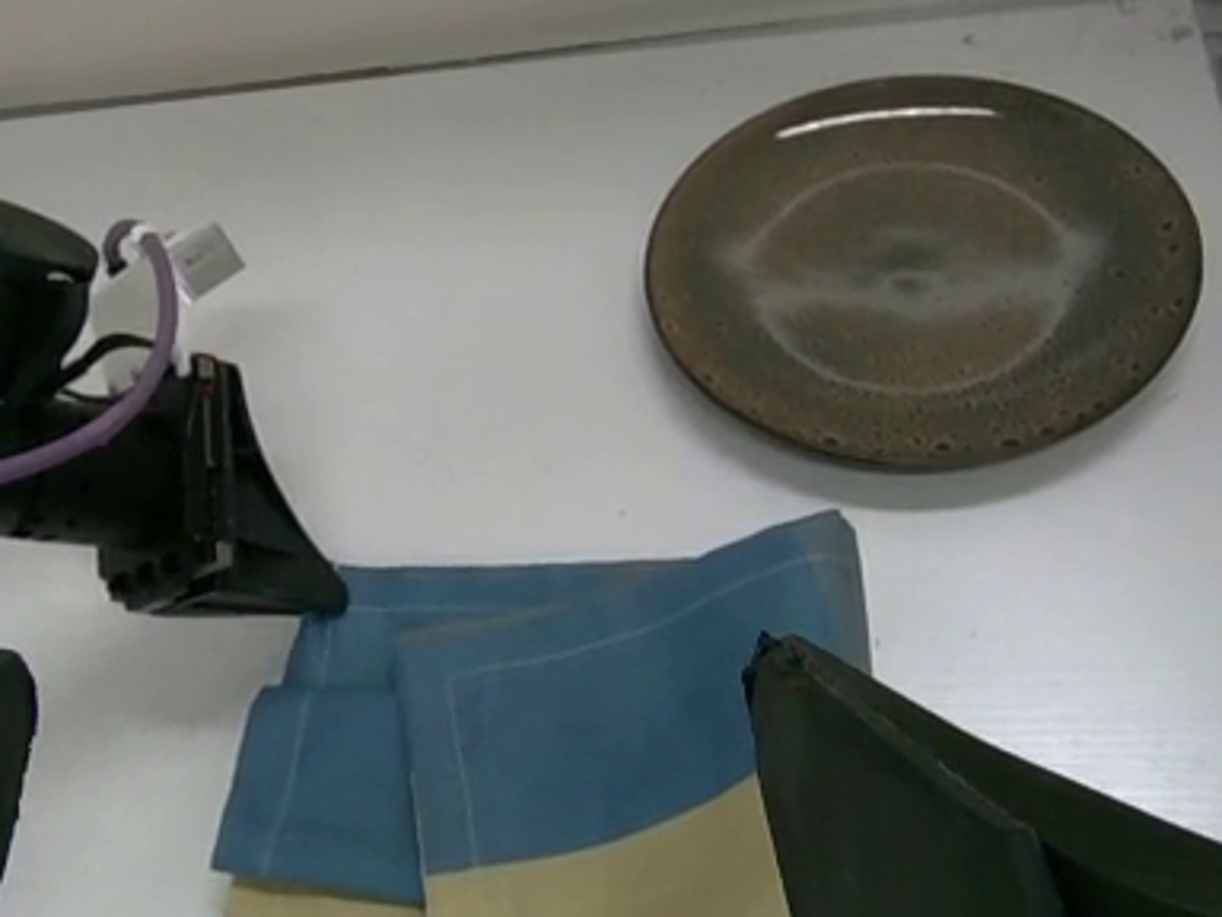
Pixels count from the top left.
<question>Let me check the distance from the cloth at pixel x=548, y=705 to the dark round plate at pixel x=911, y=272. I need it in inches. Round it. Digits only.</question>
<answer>11</answer>
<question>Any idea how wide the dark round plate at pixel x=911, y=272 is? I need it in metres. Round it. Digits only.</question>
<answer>0.24</answer>
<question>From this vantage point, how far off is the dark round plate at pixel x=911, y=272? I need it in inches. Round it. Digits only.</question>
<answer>23</answer>
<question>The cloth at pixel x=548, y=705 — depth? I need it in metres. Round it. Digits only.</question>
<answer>0.50</answer>
